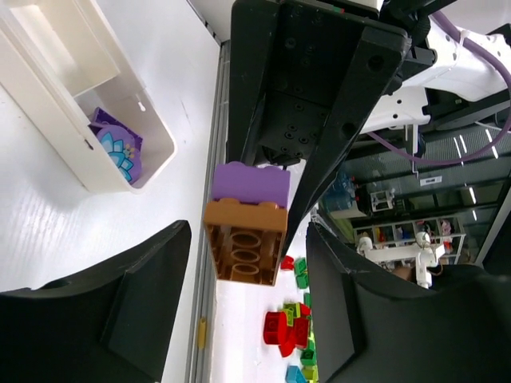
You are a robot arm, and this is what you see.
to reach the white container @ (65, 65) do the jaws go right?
no
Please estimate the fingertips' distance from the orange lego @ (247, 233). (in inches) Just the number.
1.1
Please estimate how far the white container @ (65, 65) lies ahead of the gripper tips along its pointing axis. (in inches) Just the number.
8.6
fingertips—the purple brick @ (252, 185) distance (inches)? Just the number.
1.1
